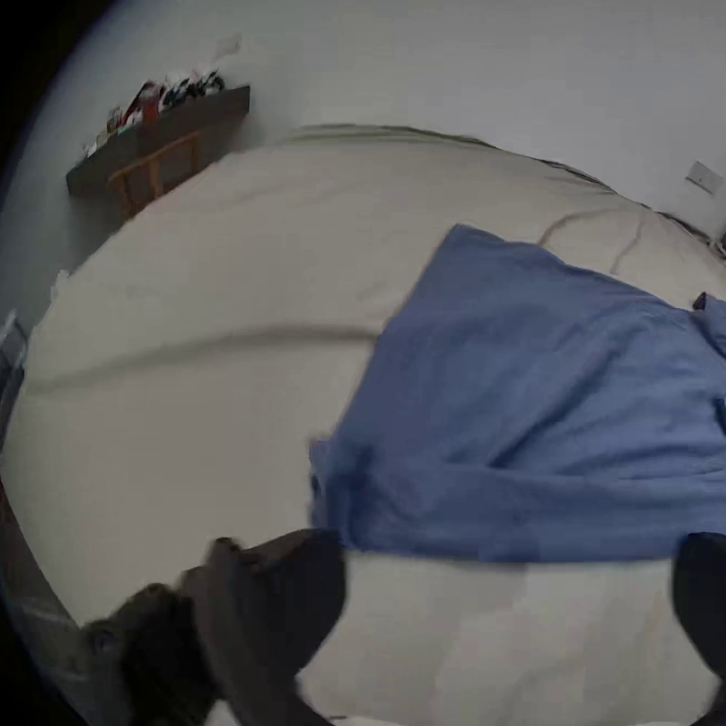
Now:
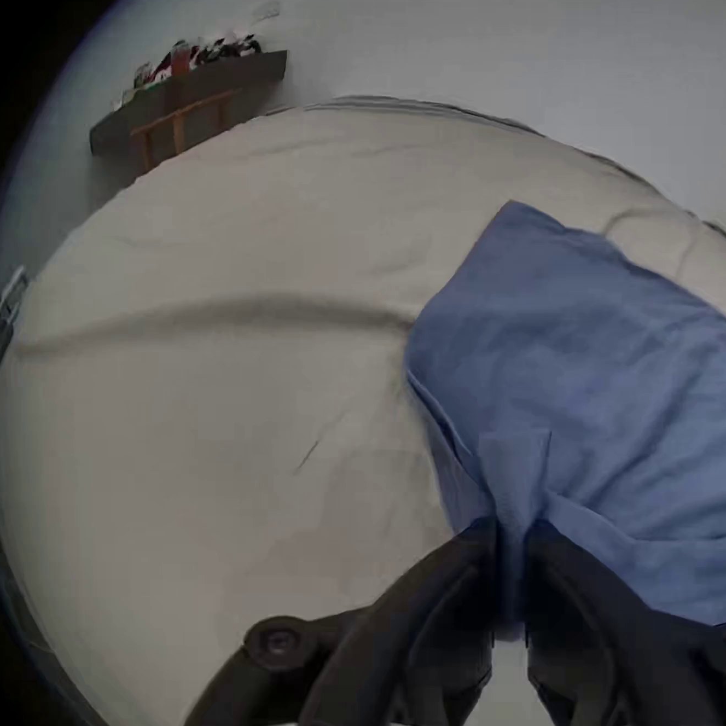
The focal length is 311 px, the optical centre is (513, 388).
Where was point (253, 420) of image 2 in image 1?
[261, 419]
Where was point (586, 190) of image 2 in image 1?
[532, 199]
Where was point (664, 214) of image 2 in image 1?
[612, 212]
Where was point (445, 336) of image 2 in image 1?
[402, 344]
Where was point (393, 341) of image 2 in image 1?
[362, 352]
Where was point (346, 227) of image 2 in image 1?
[317, 260]
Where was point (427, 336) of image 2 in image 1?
[388, 346]
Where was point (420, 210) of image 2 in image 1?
[379, 239]
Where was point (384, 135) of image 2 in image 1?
[343, 164]
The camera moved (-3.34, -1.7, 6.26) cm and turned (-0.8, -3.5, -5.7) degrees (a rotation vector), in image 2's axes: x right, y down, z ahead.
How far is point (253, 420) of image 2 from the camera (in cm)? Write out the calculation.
In image 1: (261, 419)
Lens distortion: too large to triangulate
Depth by eye ≈ 14.6 cm
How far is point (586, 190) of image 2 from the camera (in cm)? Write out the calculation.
In image 1: (532, 199)
Lens distortion: too large to triangulate
Depth by eye ≈ 61.6 cm
